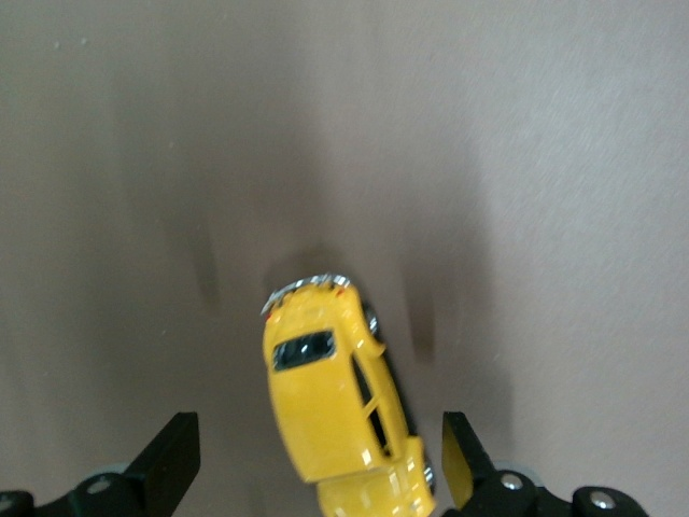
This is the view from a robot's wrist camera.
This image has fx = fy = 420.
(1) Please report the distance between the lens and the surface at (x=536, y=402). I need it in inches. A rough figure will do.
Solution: 6 inches
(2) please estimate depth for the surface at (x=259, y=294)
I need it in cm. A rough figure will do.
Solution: 19 centimetres
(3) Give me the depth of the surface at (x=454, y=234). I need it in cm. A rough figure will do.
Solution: 16 centimetres
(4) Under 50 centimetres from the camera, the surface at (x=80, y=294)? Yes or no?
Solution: Yes
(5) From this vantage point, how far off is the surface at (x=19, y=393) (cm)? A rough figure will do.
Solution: 24 centimetres
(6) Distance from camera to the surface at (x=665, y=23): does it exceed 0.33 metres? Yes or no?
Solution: No
